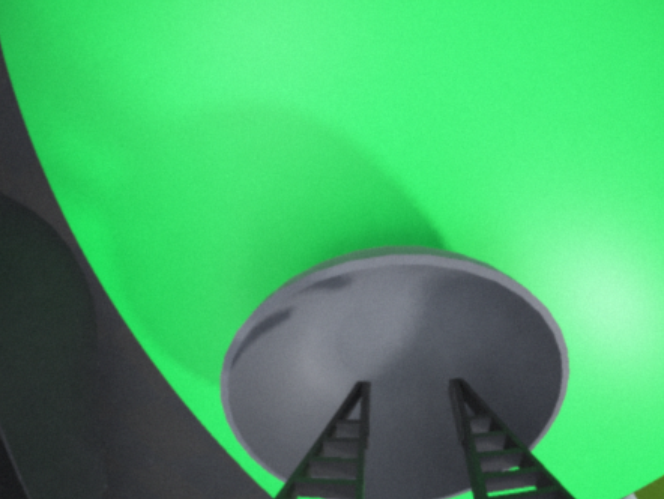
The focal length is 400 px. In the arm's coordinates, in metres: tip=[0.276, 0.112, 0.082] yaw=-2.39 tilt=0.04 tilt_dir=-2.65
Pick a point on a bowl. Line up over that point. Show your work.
Bowl: at (401, 359)
Going straight down, the gripper lands at: (401, 326)
Error right in the image ≈ 0.000 m
Error up in the image ≈ -0.019 m
Image right, in the arm's axes = (cos(yaw), sin(yaw)) = (cos(-2.39), sin(-2.39)) = (-0.731, -0.683)
Image up, in the arm's axes = (-sin(yaw), cos(yaw)) = (0.683, -0.731)
Move = error right × image right + error up × image up = 0.000 × (-0.731, -0.683) + (-0.019) × (0.683, -0.731) = (-0.013, 0.014) m
Goal = tip + move = (0.276, 0.112) + (-0.013, 0.014) = (0.263, 0.126) m
Length of the move = √((-0.013)² + 0.014²) = 0.019 m
Already lined up (within 0.02 m)? 0.019 < 0.02, so yes
